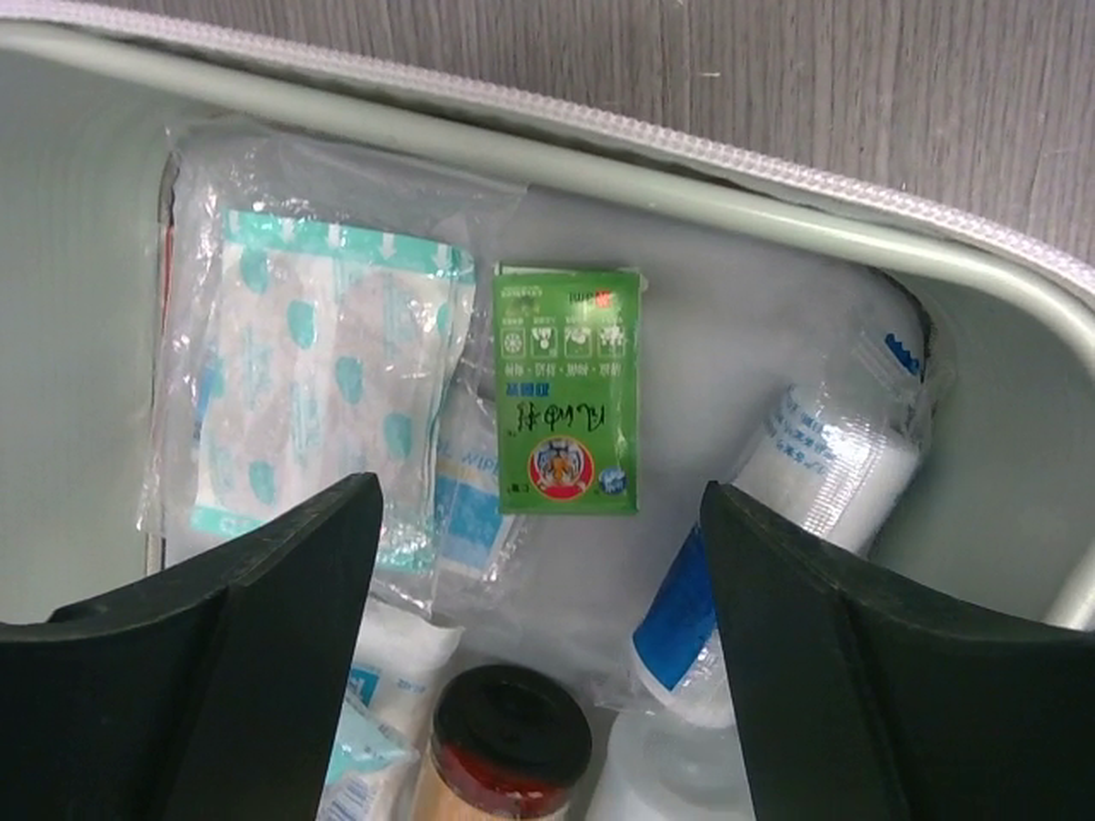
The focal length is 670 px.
the green label located at (x=565, y=324) span (millimetres) = 55
true width of the green label located at (x=565, y=324) (millimetres) = 32
the green label located at (x=565, y=324) depth estimate (millimetres) = 150
